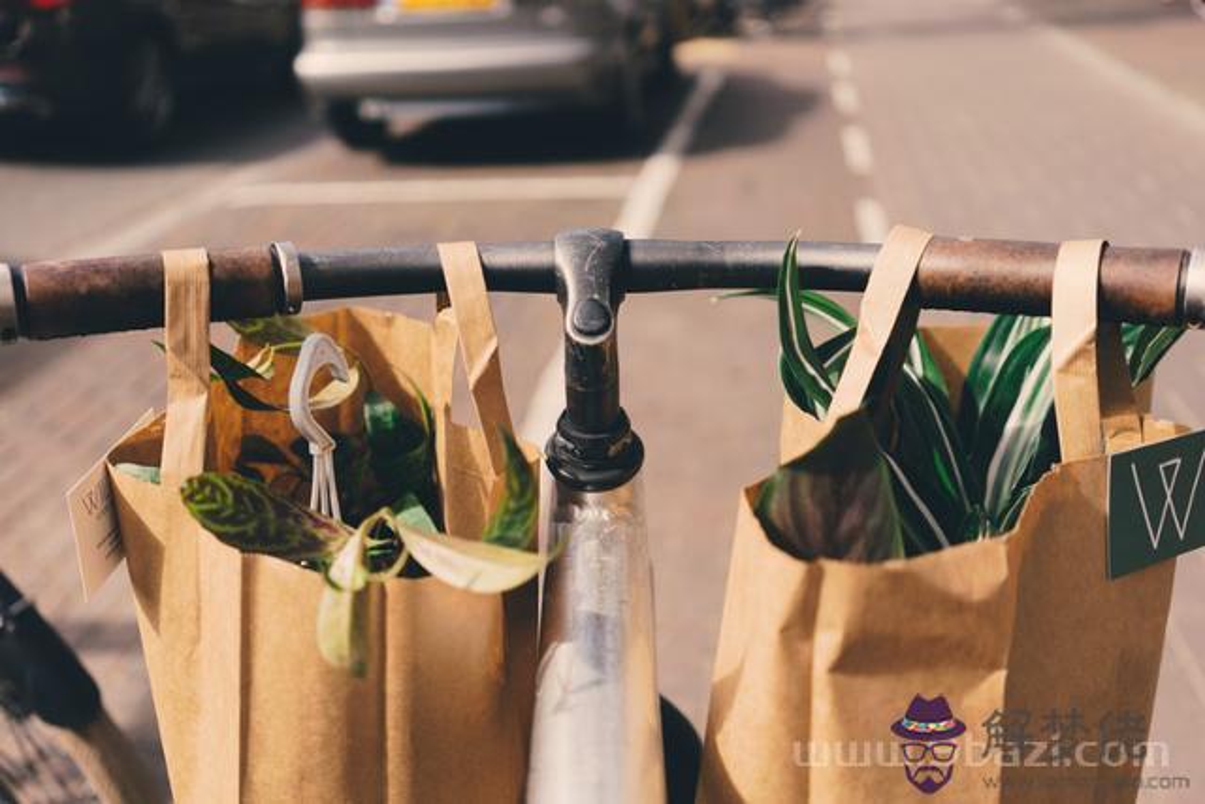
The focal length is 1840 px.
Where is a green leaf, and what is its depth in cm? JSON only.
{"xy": [1013, 420], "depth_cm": 97.3}
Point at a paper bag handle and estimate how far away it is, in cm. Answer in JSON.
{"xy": [185, 364], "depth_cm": 91.7}
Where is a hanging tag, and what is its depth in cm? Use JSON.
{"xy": [96, 522], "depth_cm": 92.6}
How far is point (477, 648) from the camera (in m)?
0.870
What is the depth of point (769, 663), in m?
0.852
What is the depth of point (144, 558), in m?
0.925
